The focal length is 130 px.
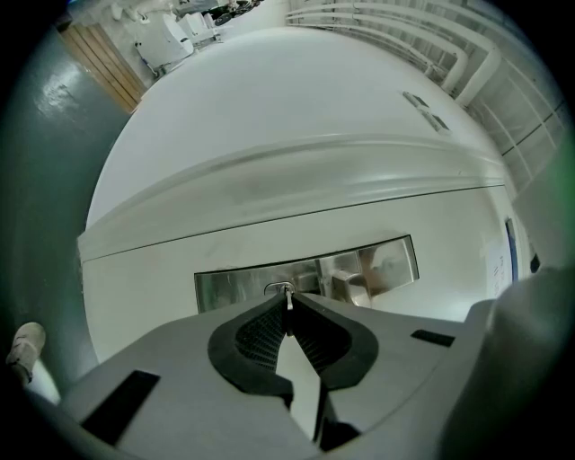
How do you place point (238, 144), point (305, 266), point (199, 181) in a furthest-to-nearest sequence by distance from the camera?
point (238, 144) → point (199, 181) → point (305, 266)

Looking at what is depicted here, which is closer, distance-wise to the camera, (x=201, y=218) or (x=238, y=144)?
(x=201, y=218)

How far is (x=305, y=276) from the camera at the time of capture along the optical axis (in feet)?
0.537

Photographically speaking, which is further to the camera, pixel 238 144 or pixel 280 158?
pixel 238 144

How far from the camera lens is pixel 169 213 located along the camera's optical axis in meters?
0.193

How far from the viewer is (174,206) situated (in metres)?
0.192

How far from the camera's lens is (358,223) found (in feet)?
0.585

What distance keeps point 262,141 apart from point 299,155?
0.278 ft

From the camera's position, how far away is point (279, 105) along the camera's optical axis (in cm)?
24.4

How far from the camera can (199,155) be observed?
222 millimetres

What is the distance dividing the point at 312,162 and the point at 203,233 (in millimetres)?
196

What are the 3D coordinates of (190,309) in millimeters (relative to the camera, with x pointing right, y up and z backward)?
(-152, -129, -170)

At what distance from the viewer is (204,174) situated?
0.190 m

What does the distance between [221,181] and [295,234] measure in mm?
135

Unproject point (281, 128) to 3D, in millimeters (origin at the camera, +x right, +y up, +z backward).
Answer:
(-9, 186, -221)

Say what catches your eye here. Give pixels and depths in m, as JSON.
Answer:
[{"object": "lock plate", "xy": [377, 262], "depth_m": 0.157}, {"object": "small keyhole", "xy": [278, 287], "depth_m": 0.163}]

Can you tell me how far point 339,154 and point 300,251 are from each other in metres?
0.151

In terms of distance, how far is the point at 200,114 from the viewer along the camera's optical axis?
10.68 inches
